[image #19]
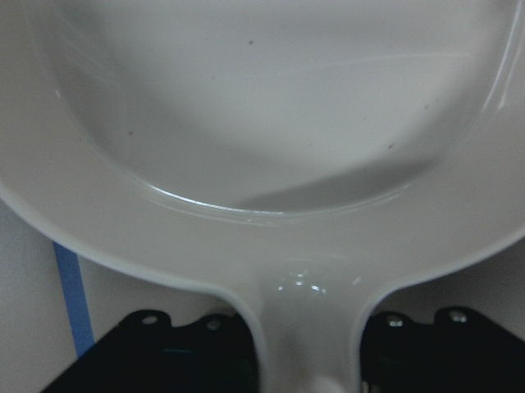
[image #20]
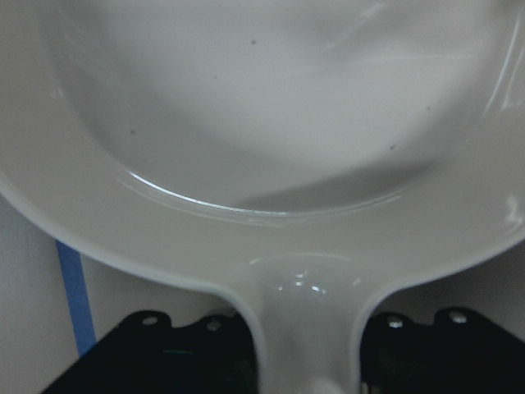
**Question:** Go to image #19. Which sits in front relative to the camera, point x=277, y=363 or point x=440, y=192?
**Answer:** point x=277, y=363

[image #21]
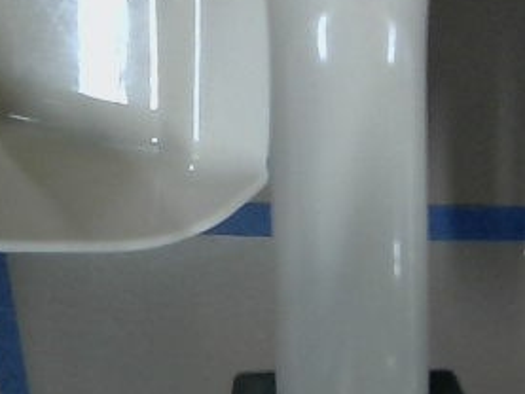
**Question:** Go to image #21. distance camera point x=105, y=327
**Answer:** 246 mm

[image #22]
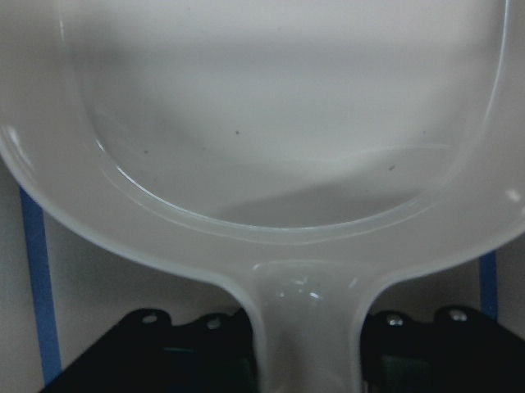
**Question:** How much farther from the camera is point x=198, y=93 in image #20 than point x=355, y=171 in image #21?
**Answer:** 37 mm

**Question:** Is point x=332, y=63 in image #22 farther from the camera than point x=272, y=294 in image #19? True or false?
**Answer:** true

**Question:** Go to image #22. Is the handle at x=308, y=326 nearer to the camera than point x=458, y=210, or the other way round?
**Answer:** the handle at x=308, y=326

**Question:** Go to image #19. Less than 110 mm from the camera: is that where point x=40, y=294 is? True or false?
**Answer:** false

